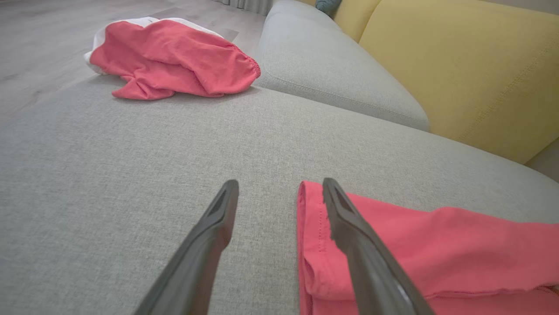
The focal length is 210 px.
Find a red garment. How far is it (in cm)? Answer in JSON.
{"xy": [167, 57], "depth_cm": 27.1}
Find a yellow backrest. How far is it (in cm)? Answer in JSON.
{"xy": [468, 50], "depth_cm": 60.7}
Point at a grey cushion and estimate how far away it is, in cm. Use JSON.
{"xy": [117, 165], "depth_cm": 18.2}
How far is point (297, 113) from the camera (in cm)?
33.1
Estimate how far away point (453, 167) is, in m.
0.321
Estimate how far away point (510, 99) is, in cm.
50.5
